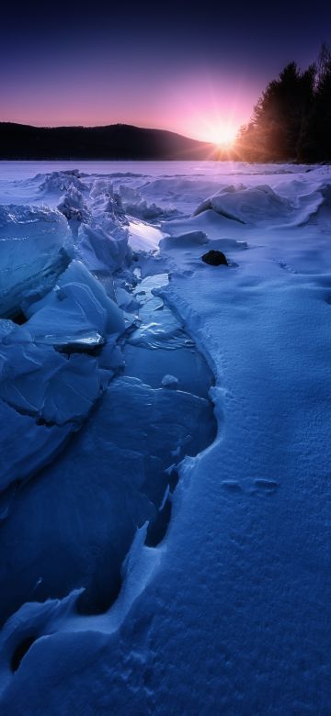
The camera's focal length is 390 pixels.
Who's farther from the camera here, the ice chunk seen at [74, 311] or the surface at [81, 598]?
The ice chunk seen at [74, 311]

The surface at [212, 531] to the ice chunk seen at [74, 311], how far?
1.69 m

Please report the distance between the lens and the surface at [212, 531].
1.88 m

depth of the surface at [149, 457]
2.23 m

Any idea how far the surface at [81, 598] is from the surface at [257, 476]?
1.04 m

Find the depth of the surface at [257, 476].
2.03 m

